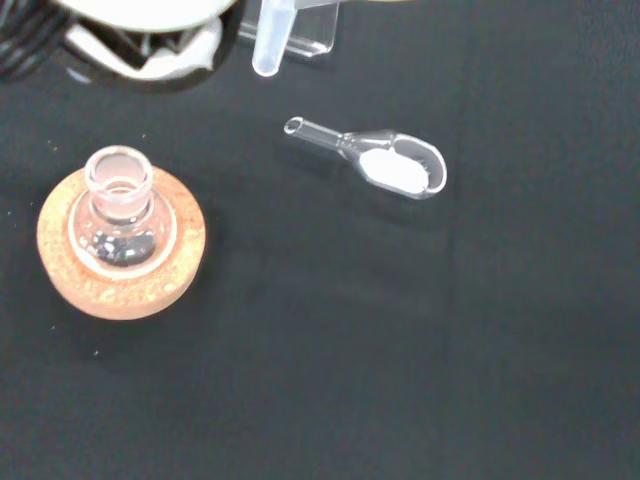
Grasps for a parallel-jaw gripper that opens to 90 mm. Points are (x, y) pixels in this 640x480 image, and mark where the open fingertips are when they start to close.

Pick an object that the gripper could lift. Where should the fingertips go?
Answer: [[381, 197], [396, 118]]

